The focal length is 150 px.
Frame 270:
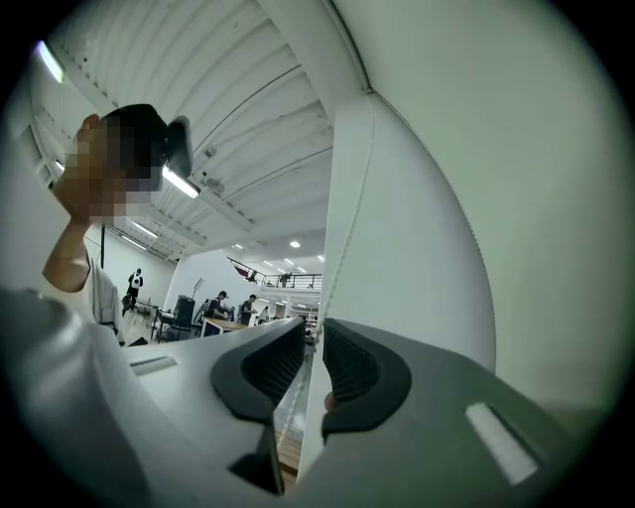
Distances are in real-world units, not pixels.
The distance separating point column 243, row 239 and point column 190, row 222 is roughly 1.26 m.
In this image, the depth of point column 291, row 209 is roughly 1.86 m.
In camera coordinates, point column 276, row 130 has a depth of 0.99 m.
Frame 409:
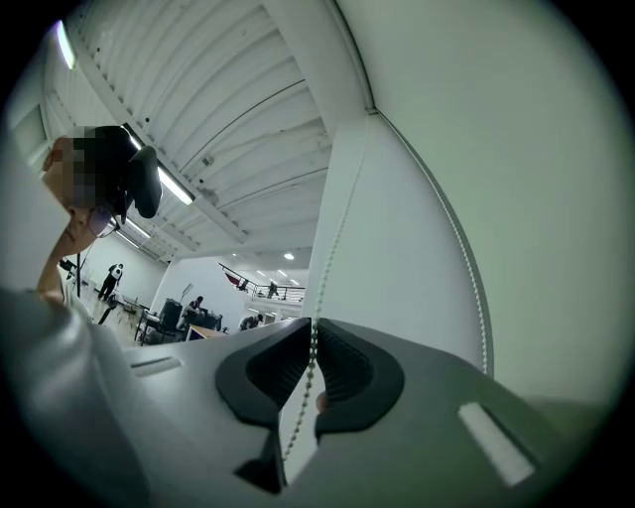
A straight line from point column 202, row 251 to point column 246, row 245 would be 1.28 m long.
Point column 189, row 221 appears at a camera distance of 2.03 m.
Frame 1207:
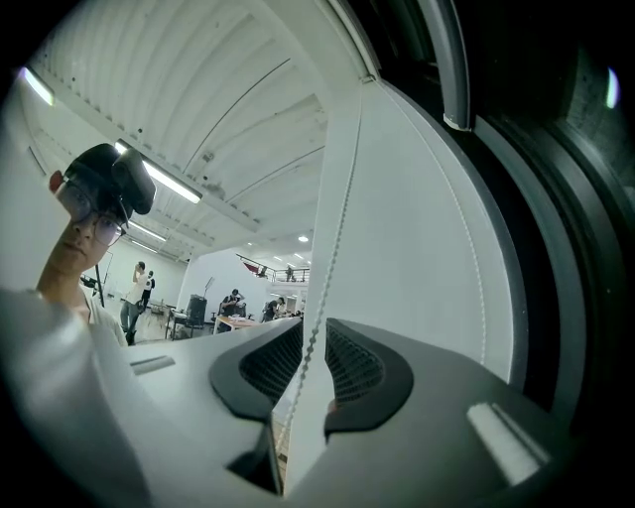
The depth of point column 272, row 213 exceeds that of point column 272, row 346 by 1.90 m.
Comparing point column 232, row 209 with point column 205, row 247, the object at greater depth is point column 205, row 247.
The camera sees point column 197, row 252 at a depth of 3.22 m.
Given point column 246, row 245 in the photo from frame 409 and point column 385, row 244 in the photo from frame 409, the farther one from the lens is point column 246, row 245 in the photo from frame 409.
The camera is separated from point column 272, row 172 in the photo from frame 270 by 1.36 m.
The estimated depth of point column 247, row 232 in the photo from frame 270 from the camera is 2.18 m.
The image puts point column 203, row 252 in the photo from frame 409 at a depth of 2.48 m.
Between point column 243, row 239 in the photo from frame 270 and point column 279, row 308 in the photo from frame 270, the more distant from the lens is point column 279, row 308 in the photo from frame 270.
